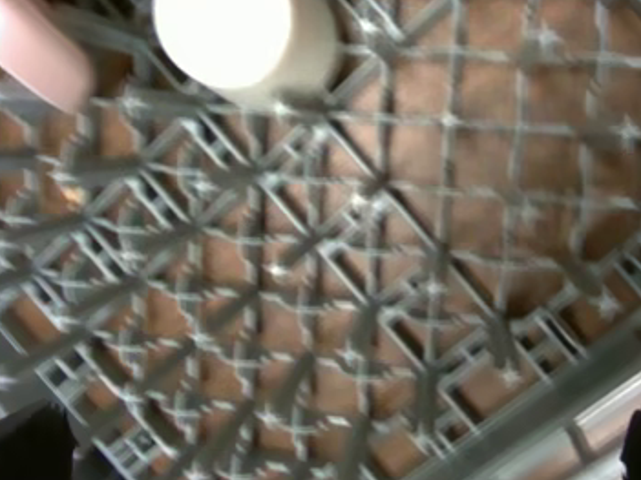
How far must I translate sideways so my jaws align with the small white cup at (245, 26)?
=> left: 4.3cm
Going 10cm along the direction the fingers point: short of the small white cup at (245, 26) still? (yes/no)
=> yes
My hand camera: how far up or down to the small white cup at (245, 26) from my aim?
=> up: 4.2cm
